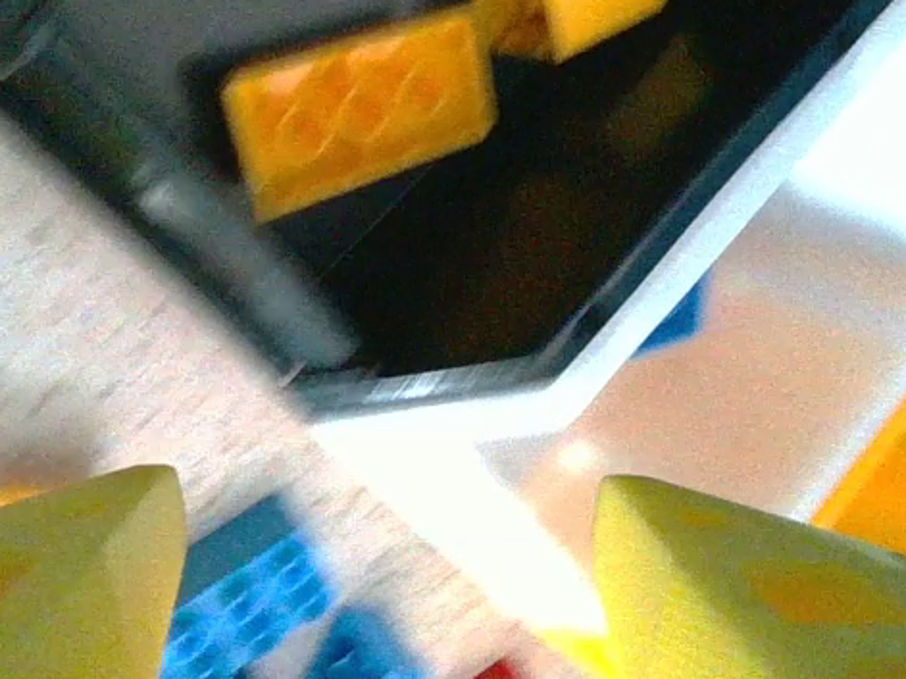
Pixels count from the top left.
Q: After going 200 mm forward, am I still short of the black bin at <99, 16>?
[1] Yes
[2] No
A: [2] No
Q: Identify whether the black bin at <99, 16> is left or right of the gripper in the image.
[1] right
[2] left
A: [2] left
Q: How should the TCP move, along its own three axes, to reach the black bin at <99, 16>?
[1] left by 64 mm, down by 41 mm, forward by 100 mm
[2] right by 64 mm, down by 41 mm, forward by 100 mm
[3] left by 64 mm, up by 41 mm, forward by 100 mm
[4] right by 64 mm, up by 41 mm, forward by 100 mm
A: [3] left by 64 mm, up by 41 mm, forward by 100 mm
